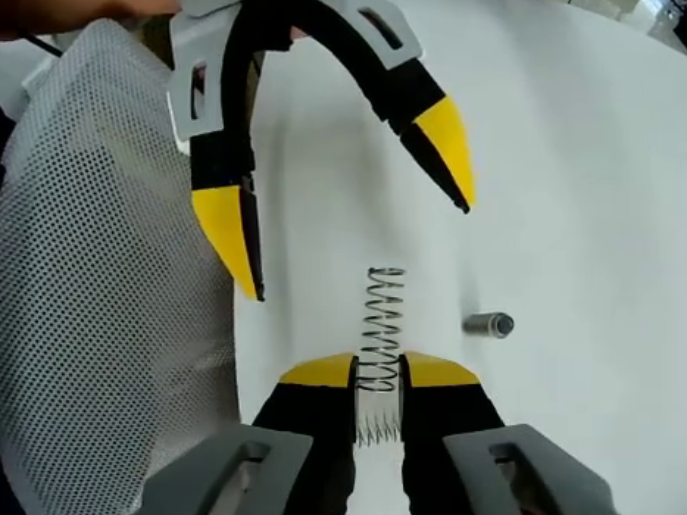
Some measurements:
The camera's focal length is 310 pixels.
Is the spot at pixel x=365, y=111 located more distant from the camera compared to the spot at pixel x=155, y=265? yes
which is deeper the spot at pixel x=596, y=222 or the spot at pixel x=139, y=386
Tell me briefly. The spot at pixel x=596, y=222, I'd say.
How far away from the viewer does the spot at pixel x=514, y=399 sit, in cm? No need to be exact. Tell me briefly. Roughly 19 centimetres from the viewpoint.
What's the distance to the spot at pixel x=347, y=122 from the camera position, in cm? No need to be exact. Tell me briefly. It's 26 centimetres away.
